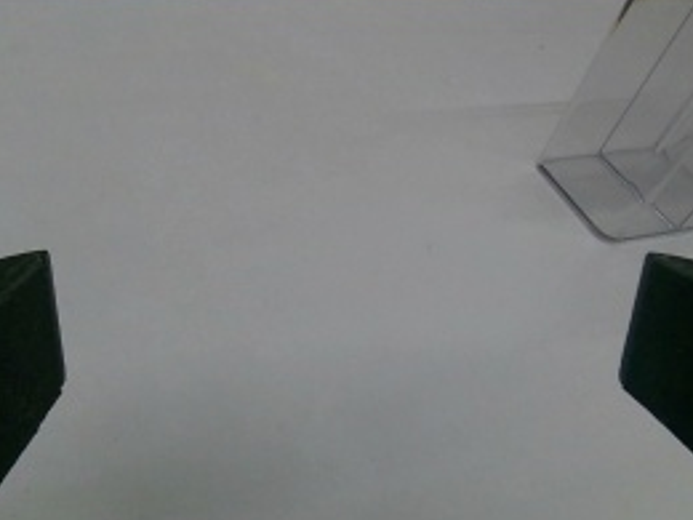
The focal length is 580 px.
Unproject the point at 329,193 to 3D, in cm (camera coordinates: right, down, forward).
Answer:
(-0.8, -2.9, 25.7)

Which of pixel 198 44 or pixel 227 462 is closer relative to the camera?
pixel 227 462

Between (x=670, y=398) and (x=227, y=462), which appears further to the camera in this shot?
(x=227, y=462)

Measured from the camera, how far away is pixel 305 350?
0.20m

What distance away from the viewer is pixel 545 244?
26.3cm

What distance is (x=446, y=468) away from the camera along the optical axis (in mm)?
181

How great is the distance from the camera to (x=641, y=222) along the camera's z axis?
0.27 meters

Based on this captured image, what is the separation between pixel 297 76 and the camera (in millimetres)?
318

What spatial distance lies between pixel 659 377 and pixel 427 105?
25.1 cm

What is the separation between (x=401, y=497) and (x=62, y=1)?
32.3cm

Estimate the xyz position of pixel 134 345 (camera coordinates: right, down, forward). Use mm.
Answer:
(-70, 28, 186)

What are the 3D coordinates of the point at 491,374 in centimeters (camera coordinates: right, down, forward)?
(5.1, 4.1, 20.9)

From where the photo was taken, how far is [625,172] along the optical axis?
0.25m

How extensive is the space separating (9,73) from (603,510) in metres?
0.31

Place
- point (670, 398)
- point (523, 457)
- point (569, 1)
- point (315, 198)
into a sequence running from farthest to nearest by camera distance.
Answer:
point (569, 1), point (315, 198), point (523, 457), point (670, 398)

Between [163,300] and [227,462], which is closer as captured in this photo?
[227,462]

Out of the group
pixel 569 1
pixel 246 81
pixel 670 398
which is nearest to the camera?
pixel 670 398

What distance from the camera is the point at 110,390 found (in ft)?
0.57

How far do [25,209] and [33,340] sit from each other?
6.40 inches

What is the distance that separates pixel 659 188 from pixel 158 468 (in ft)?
0.74

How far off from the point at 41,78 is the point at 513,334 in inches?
9.70

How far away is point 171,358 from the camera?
0.607 feet

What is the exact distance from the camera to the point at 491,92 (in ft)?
1.13
